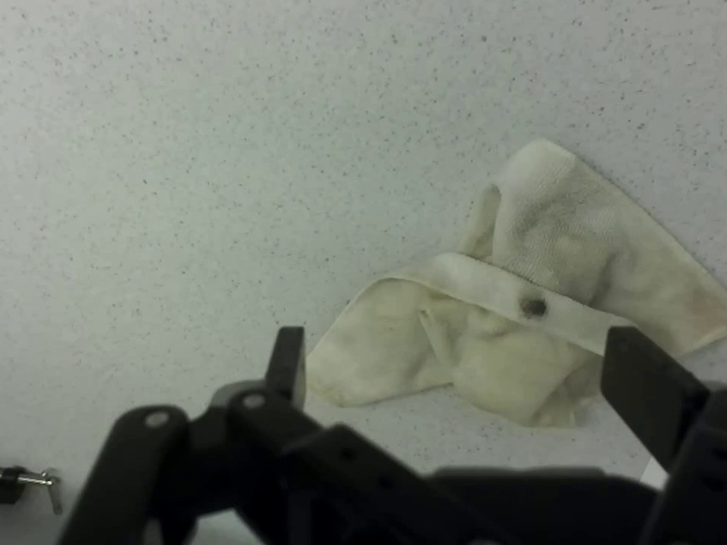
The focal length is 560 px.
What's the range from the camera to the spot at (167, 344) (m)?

0.429

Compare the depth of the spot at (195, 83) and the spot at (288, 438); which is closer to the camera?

spot at (288, 438)

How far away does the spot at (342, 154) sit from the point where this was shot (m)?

0.350

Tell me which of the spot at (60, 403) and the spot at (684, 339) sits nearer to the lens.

spot at (684, 339)

